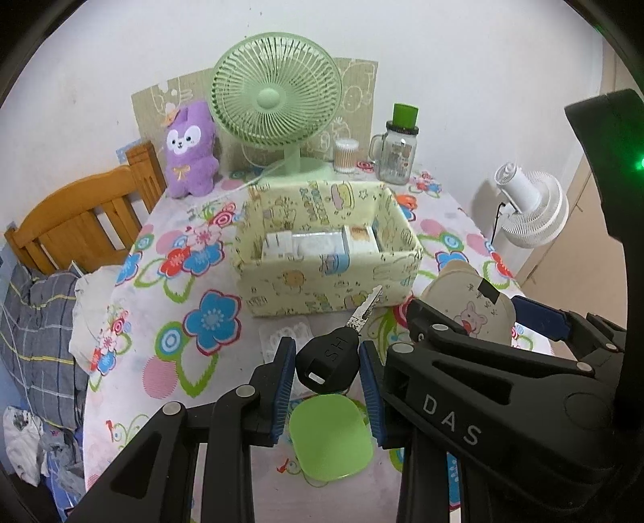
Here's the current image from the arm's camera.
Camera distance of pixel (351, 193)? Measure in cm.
33.9 centimeters

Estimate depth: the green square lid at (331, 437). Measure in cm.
20.7 centimeters

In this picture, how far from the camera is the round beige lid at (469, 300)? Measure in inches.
5.5 inches

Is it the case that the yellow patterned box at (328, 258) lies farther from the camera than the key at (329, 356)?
yes

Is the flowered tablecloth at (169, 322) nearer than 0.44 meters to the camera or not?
yes

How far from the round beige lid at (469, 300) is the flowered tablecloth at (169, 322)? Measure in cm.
34.4 centimeters

